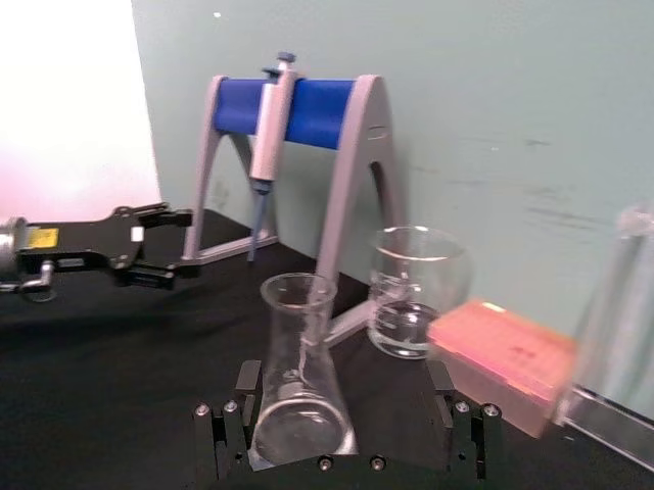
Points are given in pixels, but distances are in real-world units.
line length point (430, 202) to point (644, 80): 22 cm
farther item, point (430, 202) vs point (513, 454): point (430, 202)
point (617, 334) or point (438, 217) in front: point (617, 334)
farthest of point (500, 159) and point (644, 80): point (500, 159)
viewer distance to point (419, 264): 37 cm
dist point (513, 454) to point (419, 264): 17 cm
